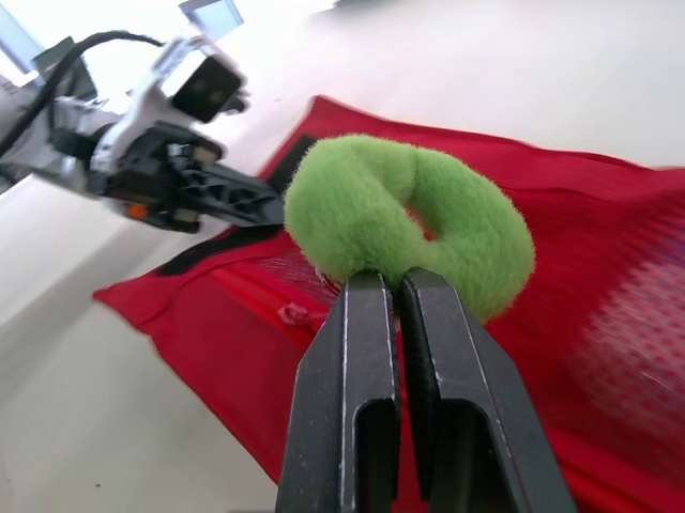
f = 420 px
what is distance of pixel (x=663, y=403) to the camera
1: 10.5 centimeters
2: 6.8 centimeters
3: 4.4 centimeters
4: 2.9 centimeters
1
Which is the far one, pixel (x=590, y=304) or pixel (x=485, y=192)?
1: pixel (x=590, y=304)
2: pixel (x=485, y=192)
1
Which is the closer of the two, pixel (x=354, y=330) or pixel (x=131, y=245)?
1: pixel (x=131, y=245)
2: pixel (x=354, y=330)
2
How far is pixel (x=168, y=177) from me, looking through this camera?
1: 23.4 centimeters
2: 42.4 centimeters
1
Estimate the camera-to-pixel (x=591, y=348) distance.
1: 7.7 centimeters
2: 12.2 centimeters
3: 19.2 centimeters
2
